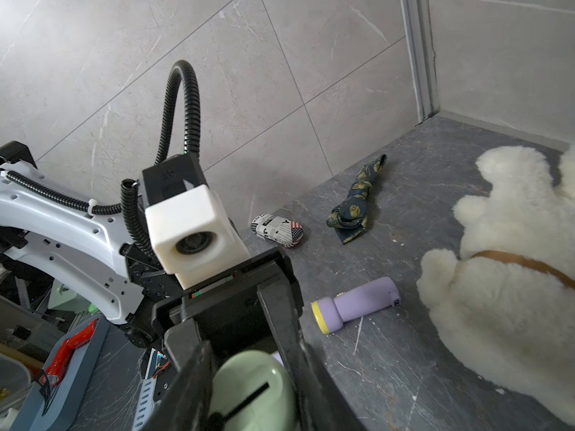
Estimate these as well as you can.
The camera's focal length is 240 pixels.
* **the surface at x=438, y=262 to the surface at x=221, y=178 straight line (centimetres):** 54.0
* **3D distance between the surface at x=244, y=73 and the surface at x=52, y=226 (centimetres):** 48.0
* **depth of the surface at x=438, y=262 (centimetres):** 28.6
* **further back: the surface at x=404, y=325 or the surface at x=14, y=397:** surface at x=14, y=397
* **Distance (the surface at x=415, y=88, the surface at x=14, y=397) (centimetres):** 131.5
* **range to the surface at x=415, y=88 (centimetres):** 66.3
